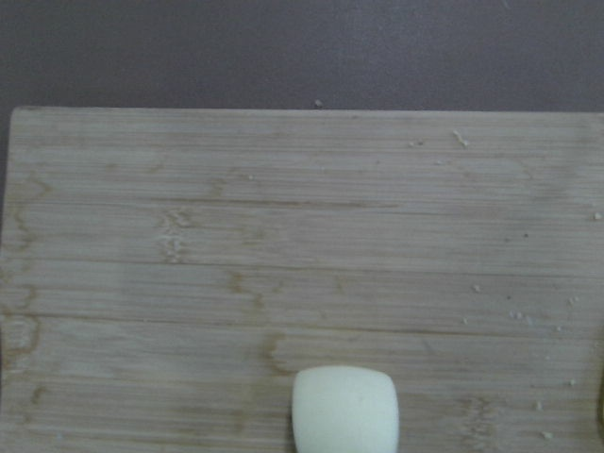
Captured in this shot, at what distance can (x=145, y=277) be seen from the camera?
17.2 centimetres

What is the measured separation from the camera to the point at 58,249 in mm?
175

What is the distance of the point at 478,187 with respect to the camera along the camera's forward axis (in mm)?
169

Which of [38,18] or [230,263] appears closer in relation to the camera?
[230,263]

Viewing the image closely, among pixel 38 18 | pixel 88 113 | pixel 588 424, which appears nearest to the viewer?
pixel 588 424

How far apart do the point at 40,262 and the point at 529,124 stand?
0.661ft

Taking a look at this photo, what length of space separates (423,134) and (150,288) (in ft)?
0.40

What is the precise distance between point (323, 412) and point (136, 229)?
9.9cm

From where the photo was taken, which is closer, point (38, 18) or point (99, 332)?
point (99, 332)

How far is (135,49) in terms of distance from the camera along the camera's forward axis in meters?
0.20

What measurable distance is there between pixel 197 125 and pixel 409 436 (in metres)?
0.14

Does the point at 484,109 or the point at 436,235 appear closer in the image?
the point at 436,235

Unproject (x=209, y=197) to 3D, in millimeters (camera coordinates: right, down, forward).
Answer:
(-37, -11, 174)

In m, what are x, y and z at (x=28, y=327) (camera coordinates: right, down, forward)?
(-0.109, 0.041, 0.172)

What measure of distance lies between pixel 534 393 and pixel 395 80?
5.39 inches

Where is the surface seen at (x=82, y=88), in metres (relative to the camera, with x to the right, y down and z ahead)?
(-0.101, -0.063, 0.200)

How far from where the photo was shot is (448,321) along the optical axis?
0.541 feet

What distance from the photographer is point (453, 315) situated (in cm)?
16.5

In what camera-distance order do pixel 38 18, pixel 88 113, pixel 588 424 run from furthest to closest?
pixel 38 18 → pixel 88 113 → pixel 588 424

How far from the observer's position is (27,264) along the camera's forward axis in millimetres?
175

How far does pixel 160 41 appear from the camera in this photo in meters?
0.20

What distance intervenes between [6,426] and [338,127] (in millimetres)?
175

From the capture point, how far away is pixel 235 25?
19.9 centimetres
